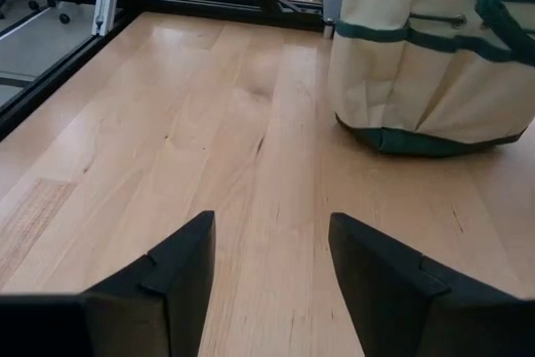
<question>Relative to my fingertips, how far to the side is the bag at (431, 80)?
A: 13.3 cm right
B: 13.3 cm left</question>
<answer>A</answer>
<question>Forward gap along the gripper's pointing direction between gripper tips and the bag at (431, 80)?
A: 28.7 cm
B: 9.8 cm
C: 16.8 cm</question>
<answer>C</answer>
